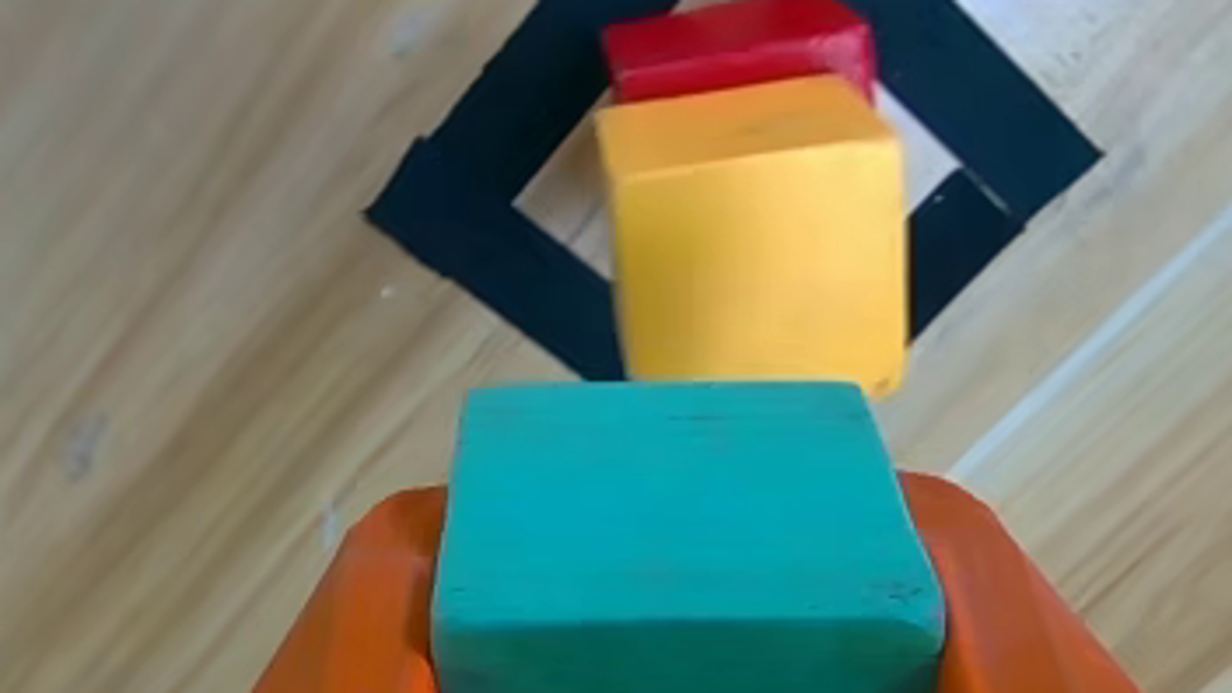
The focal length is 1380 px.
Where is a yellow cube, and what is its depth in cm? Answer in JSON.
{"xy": [757, 197], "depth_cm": 18.7}
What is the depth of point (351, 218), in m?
0.27
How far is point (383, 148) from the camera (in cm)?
26.0
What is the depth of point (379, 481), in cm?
29.2
